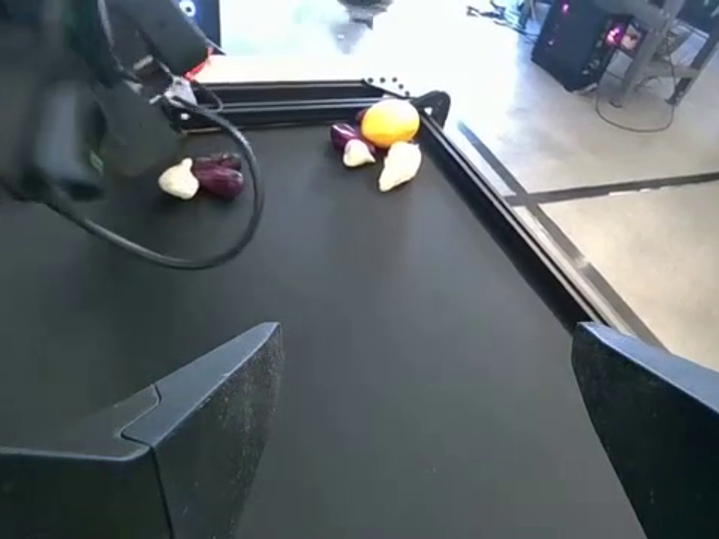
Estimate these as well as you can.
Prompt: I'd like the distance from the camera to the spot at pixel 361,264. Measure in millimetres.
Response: Approximately 474 millimetres.

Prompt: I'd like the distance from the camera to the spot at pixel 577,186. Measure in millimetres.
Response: Its depth is about 2226 millimetres.

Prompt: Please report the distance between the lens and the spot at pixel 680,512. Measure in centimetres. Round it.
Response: Depth: 7 centimetres.

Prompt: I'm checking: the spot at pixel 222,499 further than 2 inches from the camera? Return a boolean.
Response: True

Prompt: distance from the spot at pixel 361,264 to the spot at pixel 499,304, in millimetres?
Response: I'd say 139 millimetres.

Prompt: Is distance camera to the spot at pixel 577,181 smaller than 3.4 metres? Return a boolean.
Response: True

